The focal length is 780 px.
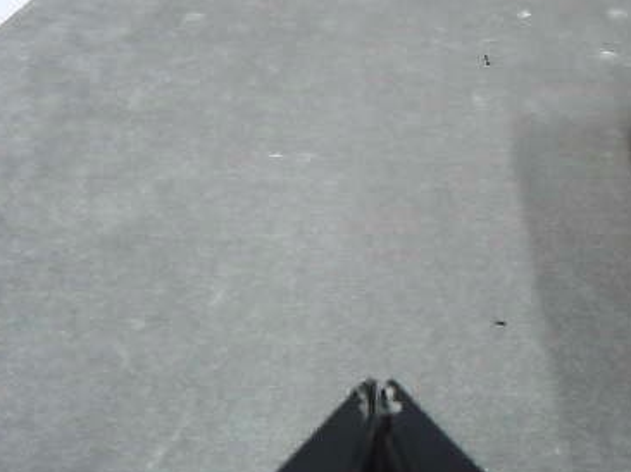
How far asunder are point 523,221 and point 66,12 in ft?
1.305

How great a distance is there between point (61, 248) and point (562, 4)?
397 mm

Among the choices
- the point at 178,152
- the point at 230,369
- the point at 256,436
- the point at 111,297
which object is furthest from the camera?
the point at 178,152

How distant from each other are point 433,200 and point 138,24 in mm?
293

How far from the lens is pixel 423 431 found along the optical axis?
108 millimetres

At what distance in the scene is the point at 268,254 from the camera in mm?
342

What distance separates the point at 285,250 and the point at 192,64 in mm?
207

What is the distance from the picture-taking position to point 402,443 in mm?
104

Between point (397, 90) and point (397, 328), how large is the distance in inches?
8.04

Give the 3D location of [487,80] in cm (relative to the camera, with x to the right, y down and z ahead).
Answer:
(10.3, -9.4, 46.7)

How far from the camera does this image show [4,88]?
0.485 meters

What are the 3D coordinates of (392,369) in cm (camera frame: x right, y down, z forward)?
(2.8, 4.9, 28.2)

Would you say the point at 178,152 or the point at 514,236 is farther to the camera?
the point at 178,152

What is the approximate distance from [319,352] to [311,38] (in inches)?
11.66

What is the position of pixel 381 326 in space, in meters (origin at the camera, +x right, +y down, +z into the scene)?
(0.026, 0.035, 0.301)

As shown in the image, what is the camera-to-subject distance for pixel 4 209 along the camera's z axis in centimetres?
37.9

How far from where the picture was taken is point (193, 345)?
29.9 centimetres

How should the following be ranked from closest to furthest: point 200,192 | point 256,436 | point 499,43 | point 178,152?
point 256,436, point 200,192, point 178,152, point 499,43

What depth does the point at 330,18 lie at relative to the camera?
558 mm

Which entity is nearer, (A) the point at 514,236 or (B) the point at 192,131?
(A) the point at 514,236

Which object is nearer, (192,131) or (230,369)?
(230,369)

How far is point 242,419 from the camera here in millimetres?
268

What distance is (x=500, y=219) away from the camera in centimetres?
35.3
